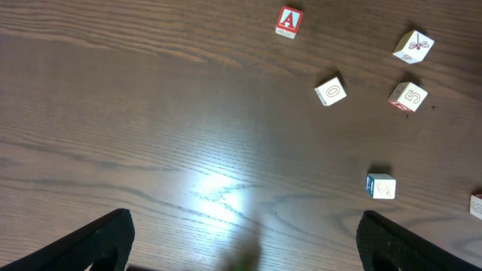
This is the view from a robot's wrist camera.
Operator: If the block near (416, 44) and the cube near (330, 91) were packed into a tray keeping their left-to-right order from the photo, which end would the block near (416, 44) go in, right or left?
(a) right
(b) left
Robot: (a)
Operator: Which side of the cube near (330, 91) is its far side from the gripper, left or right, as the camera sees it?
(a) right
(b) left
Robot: (a)
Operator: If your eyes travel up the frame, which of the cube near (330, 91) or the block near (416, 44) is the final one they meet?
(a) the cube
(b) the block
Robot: (b)
